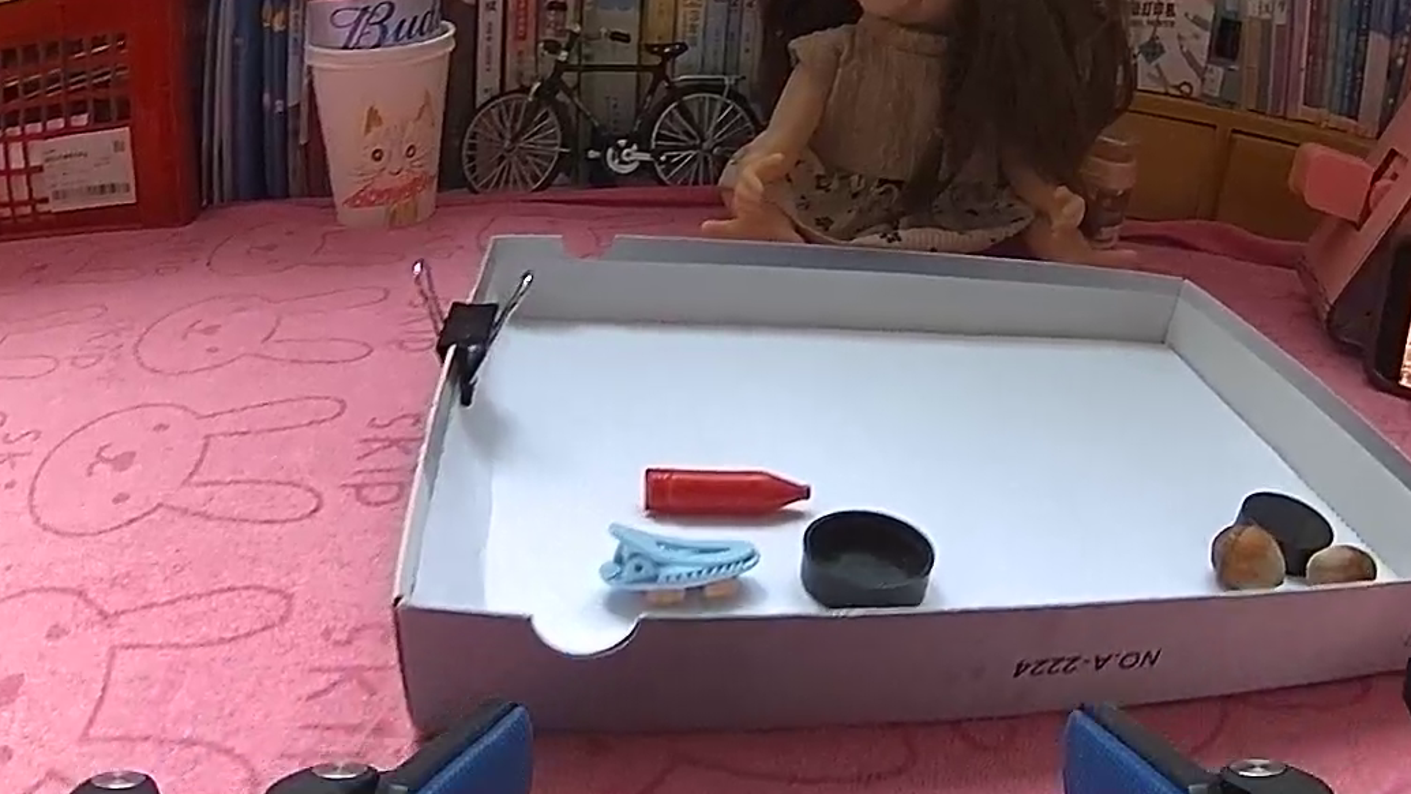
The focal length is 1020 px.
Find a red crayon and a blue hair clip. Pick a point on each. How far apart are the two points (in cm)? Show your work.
Red crayon: at (671, 487), depth ≈ 27.9 cm
Blue hair clip: at (663, 566), depth ≈ 24.6 cm
Offset across the image ≈ 1.9 cm
Depth offset = 27.9 - 24.6 = 3.3 cm
Distance = √(offset across the image² + depth offset²) = √(1.9² + 3.3²) = 3.8 cm
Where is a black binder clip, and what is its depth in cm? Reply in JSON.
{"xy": [466, 326], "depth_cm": 29.6}
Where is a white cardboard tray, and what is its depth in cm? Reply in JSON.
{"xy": [1072, 431], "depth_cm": 36.1}
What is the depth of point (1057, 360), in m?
0.41
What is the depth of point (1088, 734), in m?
0.13
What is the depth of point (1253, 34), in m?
0.60
